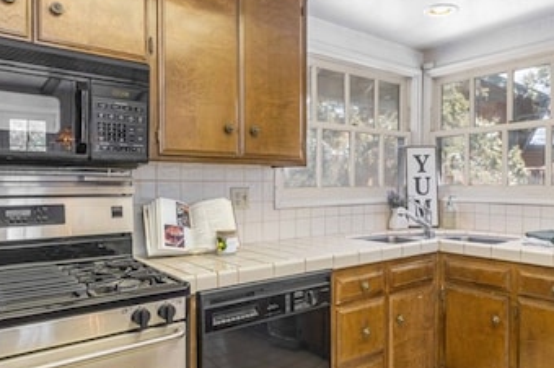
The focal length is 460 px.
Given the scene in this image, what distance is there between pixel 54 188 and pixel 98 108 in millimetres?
373

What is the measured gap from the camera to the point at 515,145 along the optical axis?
9.35 feet

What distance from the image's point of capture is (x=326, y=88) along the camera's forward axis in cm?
300

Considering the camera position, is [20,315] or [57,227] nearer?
[20,315]

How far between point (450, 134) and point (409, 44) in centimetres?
72

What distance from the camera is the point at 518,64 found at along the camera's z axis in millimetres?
2805

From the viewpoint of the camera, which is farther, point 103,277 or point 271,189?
point 271,189

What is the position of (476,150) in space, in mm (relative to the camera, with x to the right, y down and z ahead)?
(1431, -238, 3074)

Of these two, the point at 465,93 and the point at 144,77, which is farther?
the point at 465,93

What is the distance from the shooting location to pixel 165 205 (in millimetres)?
2173

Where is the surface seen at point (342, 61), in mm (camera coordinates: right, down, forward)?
(450, -804, 2968)

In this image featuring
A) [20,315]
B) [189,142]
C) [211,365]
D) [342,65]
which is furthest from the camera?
[342,65]

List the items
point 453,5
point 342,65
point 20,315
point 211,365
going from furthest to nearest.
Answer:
1. point 342,65
2. point 453,5
3. point 211,365
4. point 20,315

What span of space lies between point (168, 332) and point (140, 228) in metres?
0.76

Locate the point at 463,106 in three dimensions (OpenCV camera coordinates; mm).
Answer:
(1379, -568, 3185)

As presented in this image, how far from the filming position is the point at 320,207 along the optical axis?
2853 millimetres

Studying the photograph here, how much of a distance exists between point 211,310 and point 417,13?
79.8 inches

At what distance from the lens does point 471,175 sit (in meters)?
3.10

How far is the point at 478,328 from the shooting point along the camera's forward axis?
7.43 ft

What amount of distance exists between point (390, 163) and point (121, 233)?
1.98 metres

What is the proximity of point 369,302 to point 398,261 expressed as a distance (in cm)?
27

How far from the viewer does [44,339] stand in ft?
4.36

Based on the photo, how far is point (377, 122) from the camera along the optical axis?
3237 mm
